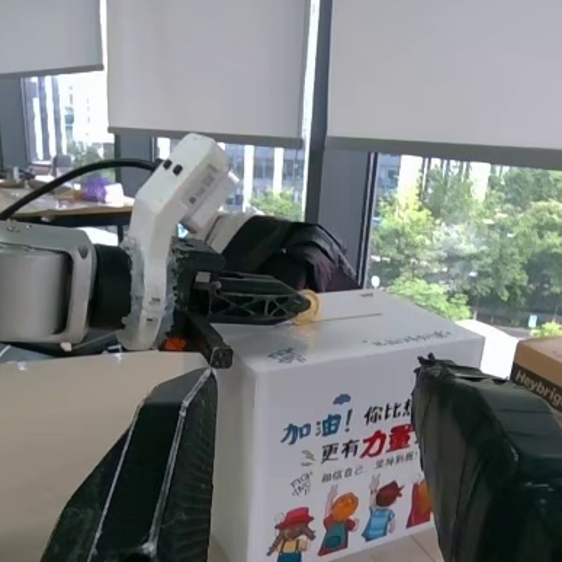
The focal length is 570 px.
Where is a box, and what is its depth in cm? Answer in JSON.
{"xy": [318, 479], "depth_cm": 32.8}
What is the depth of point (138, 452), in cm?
7.1
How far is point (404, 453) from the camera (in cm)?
35.0
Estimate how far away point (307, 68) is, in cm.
95.2
